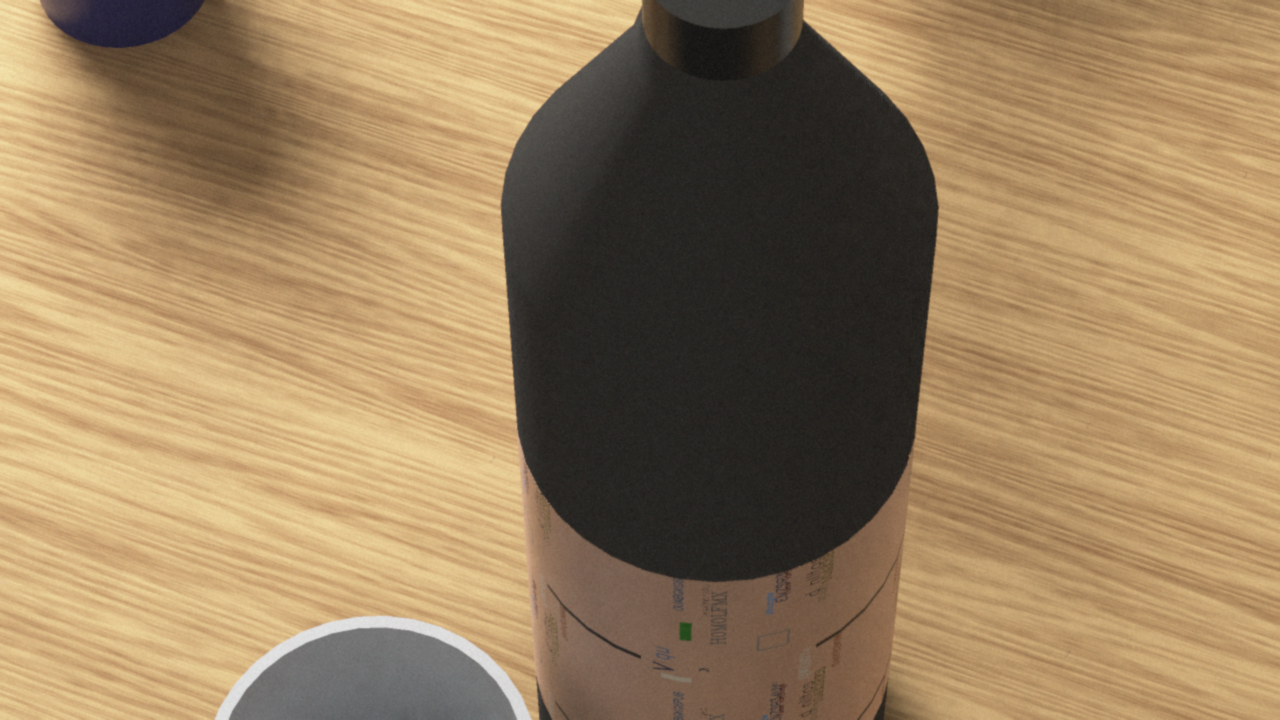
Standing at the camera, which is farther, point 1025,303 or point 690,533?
point 1025,303

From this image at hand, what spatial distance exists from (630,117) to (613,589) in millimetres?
140

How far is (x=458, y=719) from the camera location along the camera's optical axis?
87.2 cm

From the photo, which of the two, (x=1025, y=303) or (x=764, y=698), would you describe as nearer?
(x=764, y=698)

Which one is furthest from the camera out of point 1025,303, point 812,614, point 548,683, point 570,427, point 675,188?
point 1025,303

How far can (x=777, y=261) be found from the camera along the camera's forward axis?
2.233 feet

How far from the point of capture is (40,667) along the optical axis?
0.92m

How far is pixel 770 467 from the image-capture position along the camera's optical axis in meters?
0.72

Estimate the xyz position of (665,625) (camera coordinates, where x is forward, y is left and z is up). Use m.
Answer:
(0.780, -0.006, -0.058)

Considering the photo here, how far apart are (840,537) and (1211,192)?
27.8 cm

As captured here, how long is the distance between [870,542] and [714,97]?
0.494ft

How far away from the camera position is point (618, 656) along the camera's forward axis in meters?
0.80

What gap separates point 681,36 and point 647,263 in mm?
54

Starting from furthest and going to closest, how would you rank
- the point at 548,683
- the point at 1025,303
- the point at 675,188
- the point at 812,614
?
the point at 1025,303
the point at 548,683
the point at 812,614
the point at 675,188

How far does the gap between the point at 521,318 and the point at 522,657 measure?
0.728 ft

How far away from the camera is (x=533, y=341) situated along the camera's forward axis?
717mm

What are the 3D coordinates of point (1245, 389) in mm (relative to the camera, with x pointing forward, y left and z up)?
(964, -164, -8)

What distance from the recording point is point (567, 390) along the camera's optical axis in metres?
0.72

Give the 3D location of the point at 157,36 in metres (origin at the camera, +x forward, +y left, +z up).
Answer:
(1.028, 0.139, 0.093)

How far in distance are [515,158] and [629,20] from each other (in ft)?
1.05

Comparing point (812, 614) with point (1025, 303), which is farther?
point (1025, 303)

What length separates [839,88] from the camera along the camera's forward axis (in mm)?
682

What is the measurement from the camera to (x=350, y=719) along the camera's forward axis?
879 mm
